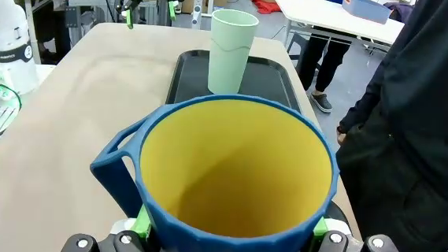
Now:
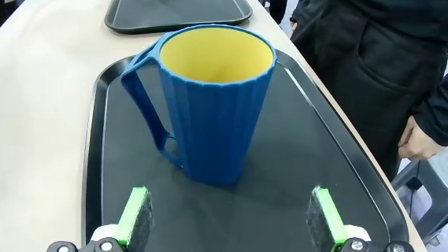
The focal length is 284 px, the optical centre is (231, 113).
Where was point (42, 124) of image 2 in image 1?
hidden
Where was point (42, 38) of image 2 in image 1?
[92, 119]
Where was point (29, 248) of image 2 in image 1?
out of view
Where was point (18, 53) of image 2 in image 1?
[64, 130]
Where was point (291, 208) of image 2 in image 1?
out of view
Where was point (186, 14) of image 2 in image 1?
hidden
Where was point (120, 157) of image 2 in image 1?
out of view
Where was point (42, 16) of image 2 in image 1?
[92, 82]
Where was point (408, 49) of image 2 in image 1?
[447, 212]
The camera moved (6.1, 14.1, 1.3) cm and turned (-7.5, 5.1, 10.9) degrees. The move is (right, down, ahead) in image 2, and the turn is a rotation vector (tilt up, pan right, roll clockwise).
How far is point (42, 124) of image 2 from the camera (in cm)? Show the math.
In image 1: hidden, so can't triangulate
Estimated depth: about 28.7 cm
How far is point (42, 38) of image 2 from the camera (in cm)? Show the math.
In image 1: (92, 119)
Lens distortion: too large to triangulate
Estimated depth: about 43.5 cm
